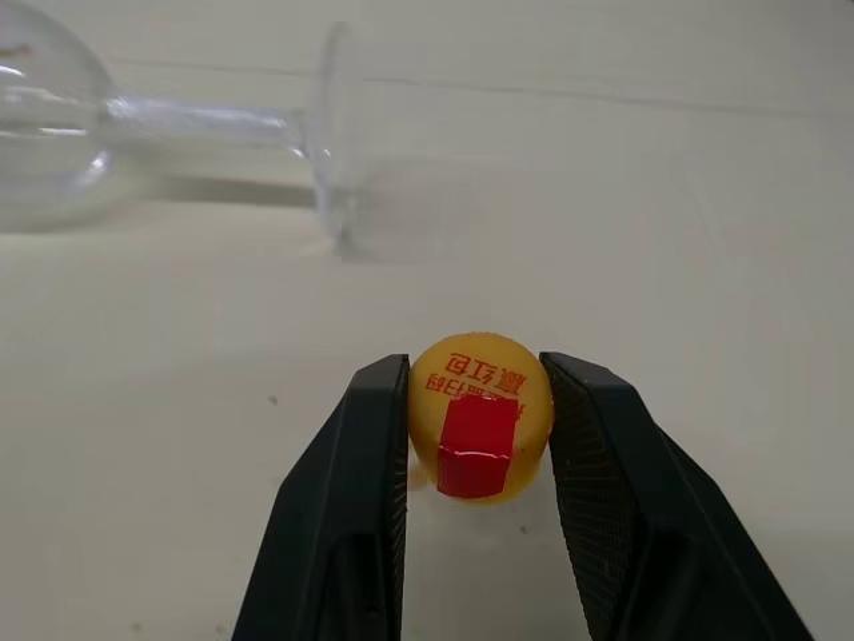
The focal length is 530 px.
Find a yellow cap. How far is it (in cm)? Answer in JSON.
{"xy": [479, 417], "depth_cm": 8.3}
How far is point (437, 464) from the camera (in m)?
0.084
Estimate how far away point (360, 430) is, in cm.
7.2
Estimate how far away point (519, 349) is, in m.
0.093
